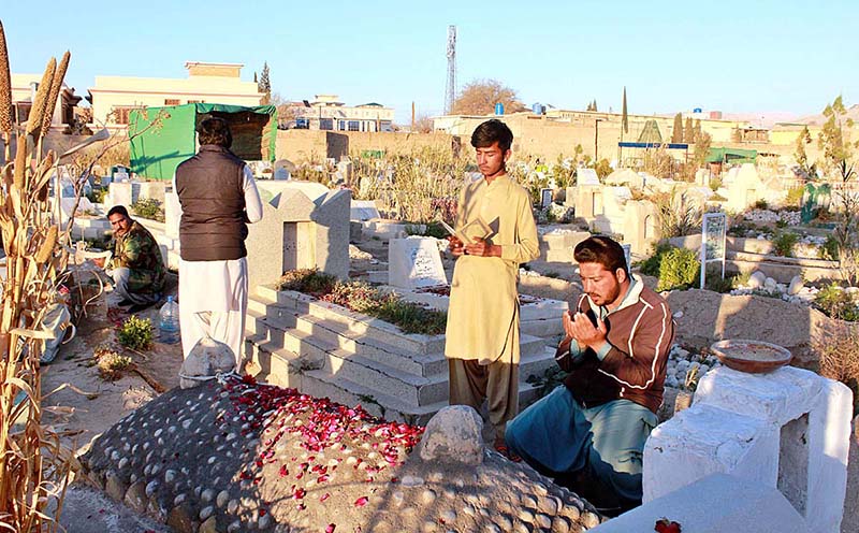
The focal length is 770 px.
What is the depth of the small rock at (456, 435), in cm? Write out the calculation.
Edges: (418, 446), (485, 446)
Real size ≈ 25.8 cm
Size in the image = 485 - 418 = 67 px
Depth = focal length × real size / size in the image = 770 × 25.8 / 67 = 296.5 cm
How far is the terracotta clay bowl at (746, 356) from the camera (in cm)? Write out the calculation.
Edges: (711, 351), (792, 356)
Real size ≈ 31.3 cm
Size in the image = √((792 - 711)² + (356 - 351)²) = 81 px
Depth = focal length × real size / size in the image = 770 × 31.3 / 81 = 297.5 cm
